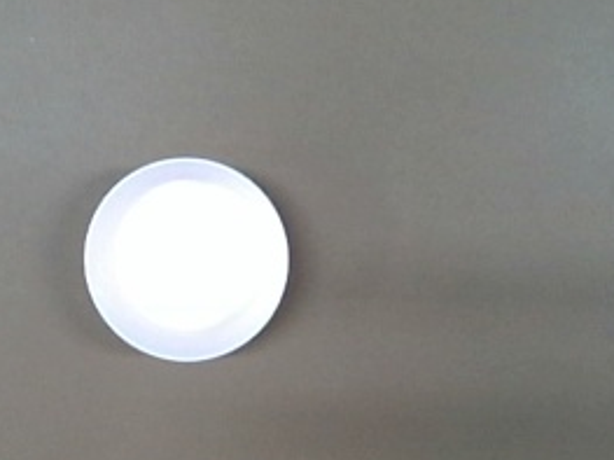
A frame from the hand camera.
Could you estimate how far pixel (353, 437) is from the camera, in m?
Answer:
0.579m
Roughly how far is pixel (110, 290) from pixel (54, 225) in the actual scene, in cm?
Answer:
5.6cm
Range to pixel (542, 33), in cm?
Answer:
58.2cm
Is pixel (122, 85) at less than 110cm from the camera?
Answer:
yes
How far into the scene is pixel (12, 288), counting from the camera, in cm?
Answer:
55.6cm
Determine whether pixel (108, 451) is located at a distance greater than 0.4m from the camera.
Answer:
yes
